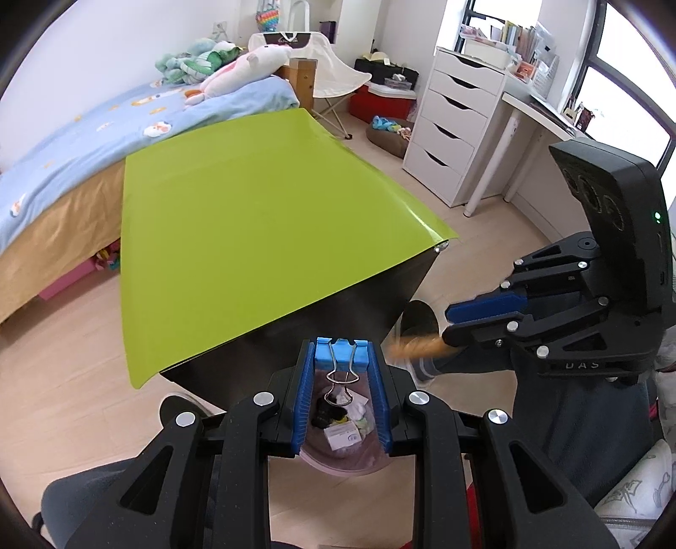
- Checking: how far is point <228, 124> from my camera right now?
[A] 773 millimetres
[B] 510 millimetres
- [B]
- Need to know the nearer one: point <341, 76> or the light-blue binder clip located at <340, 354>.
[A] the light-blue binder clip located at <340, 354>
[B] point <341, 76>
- [A]
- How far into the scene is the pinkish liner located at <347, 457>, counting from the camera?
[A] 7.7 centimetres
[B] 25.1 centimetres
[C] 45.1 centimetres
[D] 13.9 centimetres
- [C]
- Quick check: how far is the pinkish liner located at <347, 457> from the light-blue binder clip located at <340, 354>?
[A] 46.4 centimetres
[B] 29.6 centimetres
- [A]
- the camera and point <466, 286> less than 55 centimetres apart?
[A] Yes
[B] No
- [B]
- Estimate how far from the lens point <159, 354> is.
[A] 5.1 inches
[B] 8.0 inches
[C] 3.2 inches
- [B]
